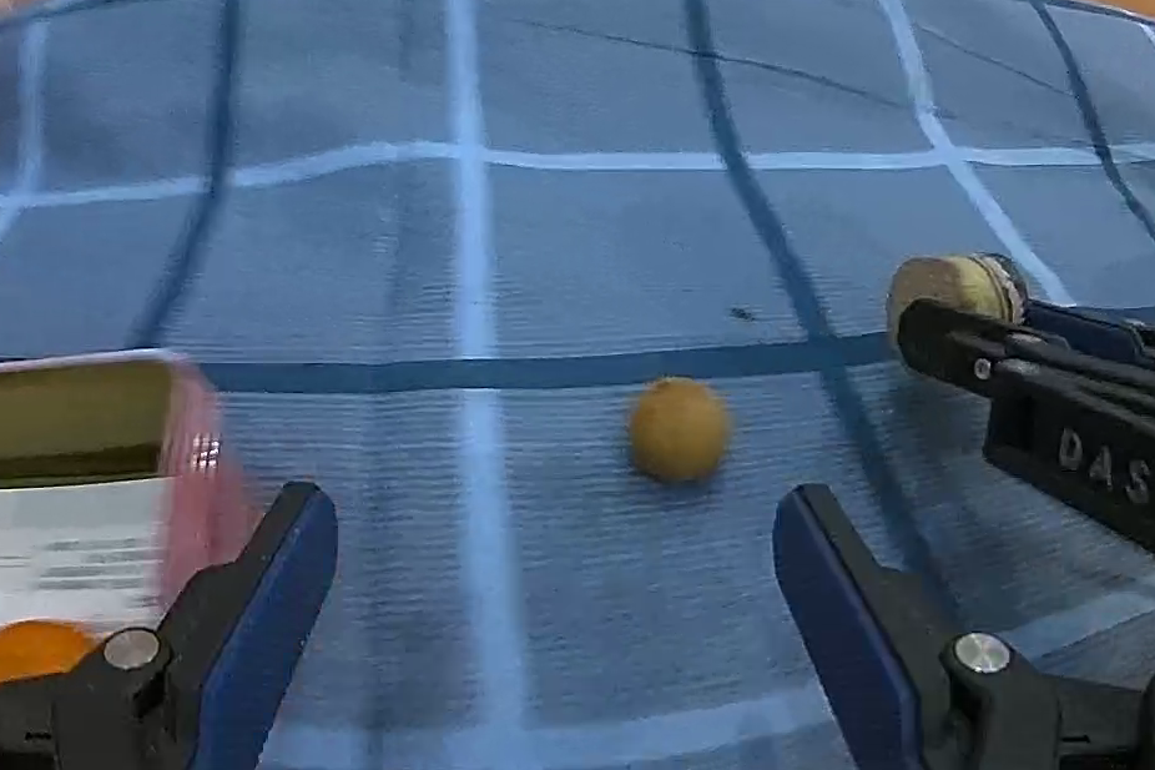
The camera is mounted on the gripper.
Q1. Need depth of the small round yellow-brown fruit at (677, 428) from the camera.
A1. 17.9 centimetres

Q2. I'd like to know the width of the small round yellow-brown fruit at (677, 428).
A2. 2.4 centimetres

